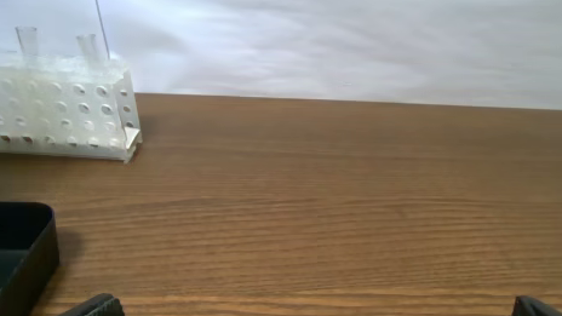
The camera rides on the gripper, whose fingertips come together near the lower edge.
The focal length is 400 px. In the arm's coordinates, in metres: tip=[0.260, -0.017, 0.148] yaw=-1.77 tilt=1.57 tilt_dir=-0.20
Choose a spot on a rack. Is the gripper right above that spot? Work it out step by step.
Rack: pixel (34, 114)
Spot straight below the gripper: below the picture
Error right in the picture ~ -0.297 m
Error up in the picture ~ 0.291 m
Picture right, in the arm's axes = (cos(yaw), sin(yaw)) = (cos(-1.77), sin(-1.77)) = (-0.198, -0.980)
Picture up, in the arm's axes = (-sin(yaw), cos(yaw)) = (0.980, -0.198)
Move = error right * picture right + error up * picture up = -0.297 * (-0.198, -0.980) + 0.291 * (0.980, -0.198) = (0.344, 0.233) m
Goal = tip + move = (0.260, -0.017) + (0.344, 0.233) = (0.604, 0.216) m
Distance to move = sqrt(0.344**2 + 0.233**2) = 0.415 m
Lined up (within 0.02 m)? 0.415 >= 0.02, so no
